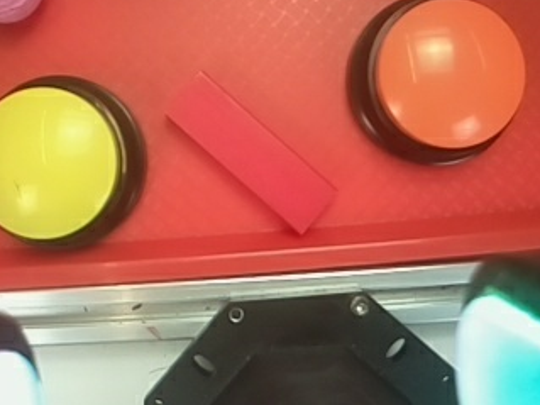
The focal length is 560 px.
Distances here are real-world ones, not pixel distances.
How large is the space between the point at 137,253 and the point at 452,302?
0.529 feet

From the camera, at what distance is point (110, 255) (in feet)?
0.91

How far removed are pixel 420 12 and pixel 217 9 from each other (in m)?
0.10

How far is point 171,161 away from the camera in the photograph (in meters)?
0.28

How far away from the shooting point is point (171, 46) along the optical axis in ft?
0.92

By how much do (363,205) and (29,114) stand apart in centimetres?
16.8

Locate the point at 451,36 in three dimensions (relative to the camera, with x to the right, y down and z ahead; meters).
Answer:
(0.084, -0.076, 0.254)

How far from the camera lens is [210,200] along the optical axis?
0.28 m

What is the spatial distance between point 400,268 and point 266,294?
69mm

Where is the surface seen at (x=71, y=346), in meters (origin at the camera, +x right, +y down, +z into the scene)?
(-0.099, 0.073, 0.283)

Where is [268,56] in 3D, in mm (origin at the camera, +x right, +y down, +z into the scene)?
(-1, -74, 282)

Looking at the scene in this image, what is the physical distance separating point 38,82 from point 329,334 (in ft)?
0.61

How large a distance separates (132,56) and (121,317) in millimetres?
132

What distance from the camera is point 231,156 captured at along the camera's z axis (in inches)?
10.89

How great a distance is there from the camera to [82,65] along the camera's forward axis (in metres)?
0.28

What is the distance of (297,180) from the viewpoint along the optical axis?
0.28 m

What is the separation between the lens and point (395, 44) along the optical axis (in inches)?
10.08

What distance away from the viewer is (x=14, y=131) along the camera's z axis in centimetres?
24.8
